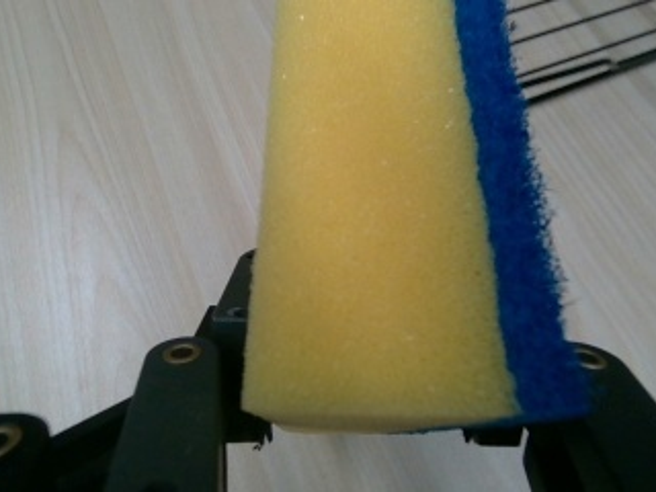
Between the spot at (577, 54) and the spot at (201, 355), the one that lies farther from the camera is the spot at (577, 54).
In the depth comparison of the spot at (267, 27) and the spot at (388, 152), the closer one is the spot at (388, 152).
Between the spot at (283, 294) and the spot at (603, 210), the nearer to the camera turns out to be the spot at (283, 294).
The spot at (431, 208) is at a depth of 7 centimetres.
